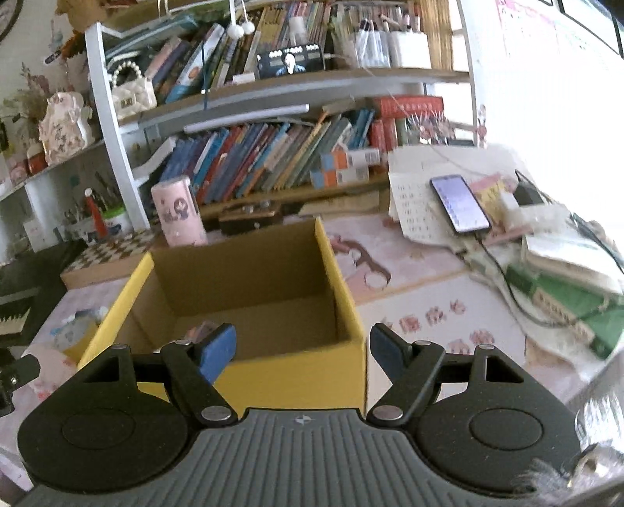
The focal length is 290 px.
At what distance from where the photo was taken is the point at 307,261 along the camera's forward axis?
381 mm

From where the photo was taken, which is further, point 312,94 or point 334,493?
point 312,94

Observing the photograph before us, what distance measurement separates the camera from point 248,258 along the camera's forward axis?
0.371m

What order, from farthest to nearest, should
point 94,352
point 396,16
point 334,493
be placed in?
1. point 396,16
2. point 94,352
3. point 334,493

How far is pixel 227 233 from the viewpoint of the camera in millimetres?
617

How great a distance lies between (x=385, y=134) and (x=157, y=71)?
23.94 inches

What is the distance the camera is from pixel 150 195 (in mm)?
689

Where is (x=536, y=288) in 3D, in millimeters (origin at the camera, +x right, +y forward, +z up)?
(312, 290, -38)

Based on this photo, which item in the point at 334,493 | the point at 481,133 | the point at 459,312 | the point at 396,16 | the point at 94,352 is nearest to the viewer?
the point at 334,493

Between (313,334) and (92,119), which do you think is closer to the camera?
(313,334)

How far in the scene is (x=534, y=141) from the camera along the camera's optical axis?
922 millimetres

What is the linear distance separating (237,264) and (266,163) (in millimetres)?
421

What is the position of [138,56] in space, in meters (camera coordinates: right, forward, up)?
(-0.389, 0.490, 0.484)

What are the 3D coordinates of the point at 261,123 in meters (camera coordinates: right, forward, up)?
(-0.098, 0.660, 0.335)

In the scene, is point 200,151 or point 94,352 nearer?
point 94,352

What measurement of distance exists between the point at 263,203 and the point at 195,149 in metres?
0.252

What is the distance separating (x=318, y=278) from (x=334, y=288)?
12.6 cm

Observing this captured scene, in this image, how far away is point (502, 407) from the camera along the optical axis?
0.050 m

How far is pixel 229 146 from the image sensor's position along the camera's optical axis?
2.223 feet

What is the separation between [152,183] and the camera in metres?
0.706

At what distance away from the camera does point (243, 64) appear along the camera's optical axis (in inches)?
22.93

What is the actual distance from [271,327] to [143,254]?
342 millimetres

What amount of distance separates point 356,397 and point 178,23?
2.425 ft
